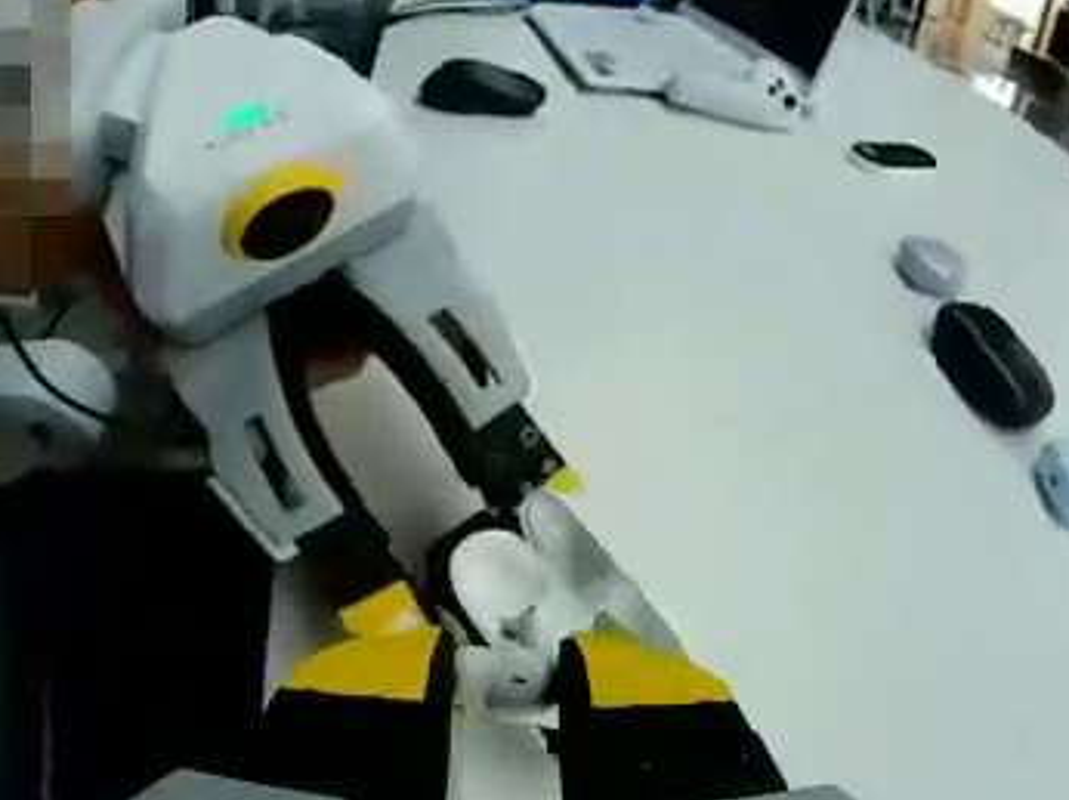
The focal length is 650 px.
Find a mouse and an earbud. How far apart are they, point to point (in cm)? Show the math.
Mouse: pixel (477, 88), depth ≈ 48.6 cm
Earbud: pixel (511, 668), depth ≈ 10.9 cm
Offset across the image ≈ 25.0 cm
Depth offset = 48.6 - 10.9 = 37.7 cm
Total distance = sqrt(offset across the image^2 + depth offset^2) = sqrt(25.0^2 + 37.7^2) = 45.2 cm
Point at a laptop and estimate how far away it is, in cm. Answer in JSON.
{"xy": [755, 7], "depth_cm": 67.9}
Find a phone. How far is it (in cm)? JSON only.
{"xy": [894, 155], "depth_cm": 52.7}
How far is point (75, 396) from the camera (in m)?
0.35
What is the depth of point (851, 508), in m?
0.23
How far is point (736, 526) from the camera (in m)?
0.22
